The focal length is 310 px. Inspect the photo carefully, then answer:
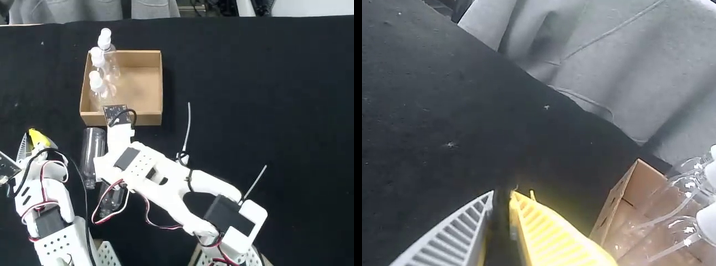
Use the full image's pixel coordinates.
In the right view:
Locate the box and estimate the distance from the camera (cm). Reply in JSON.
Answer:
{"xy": [618, 199], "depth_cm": 25.8}

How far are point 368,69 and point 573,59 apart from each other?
1.380 feet

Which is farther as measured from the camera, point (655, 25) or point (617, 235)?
point (655, 25)

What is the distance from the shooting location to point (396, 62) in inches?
13.63

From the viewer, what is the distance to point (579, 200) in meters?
0.307

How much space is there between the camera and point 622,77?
62.4 cm

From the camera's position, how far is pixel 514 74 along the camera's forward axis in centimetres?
44.0

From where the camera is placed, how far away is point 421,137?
0.280m

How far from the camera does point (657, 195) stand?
10.78 inches

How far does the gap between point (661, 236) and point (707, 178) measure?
5.3 cm

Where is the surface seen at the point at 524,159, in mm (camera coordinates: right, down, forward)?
(-15, 27, 317)

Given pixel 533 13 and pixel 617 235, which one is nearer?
pixel 617 235

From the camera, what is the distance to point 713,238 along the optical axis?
0.180 metres

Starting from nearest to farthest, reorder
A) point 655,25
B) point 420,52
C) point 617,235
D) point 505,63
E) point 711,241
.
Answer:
point 711,241, point 617,235, point 420,52, point 505,63, point 655,25

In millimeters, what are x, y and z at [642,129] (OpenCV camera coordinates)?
(219, -7, 664)

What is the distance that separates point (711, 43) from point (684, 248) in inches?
18.26

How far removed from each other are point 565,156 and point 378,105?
0.651 ft

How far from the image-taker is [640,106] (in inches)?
25.19
